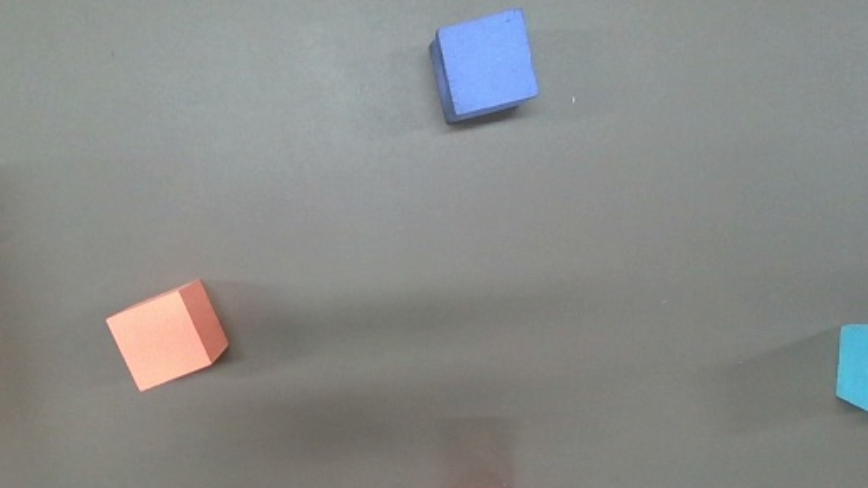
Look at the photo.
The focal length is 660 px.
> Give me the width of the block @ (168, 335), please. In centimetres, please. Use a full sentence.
For the block @ (168, 335), the width is 7.7cm.
